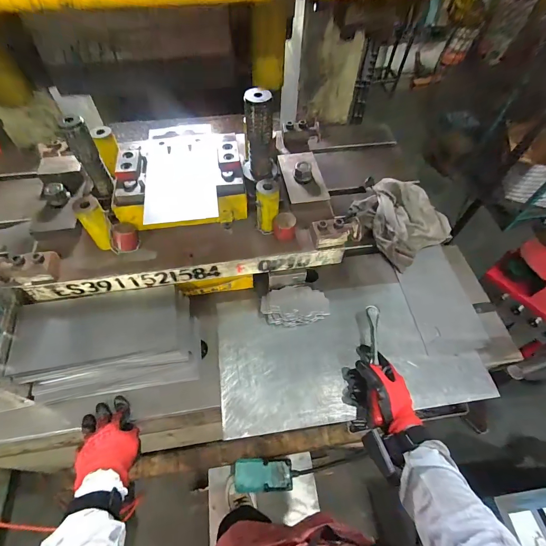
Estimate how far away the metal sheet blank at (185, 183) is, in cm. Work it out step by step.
Endpoints: (181, 134), (181, 222)
Actual size ≈ 16.2 cm
Apparent size = 222 − 134 = 88 px
Focal length ≈ 320 px
Depth = focal length × actual size / apparent size = 320 × 16.2 / 88 = 58.9 cm
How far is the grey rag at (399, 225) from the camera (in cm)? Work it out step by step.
Endpoints: (382, 178), (437, 245)
Actual size ≈ 20.7 cm
Apparent size = √((437 − 382)² + (245 − 178)²) = 87 px
Depth = focal length × actual size / apparent size = 320 × 20.7 / 87 = 76.1 cm
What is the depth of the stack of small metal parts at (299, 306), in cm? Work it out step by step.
Endpoints: (259, 308), (329, 304)
Actual size ≈ 14.1 cm
Apparent size = √((329 − 259)² + (308 − 304)²) = 70 px
Depth = focal length × actual size / apparent size = 320 × 14.1 / 70 = 64.5 cm
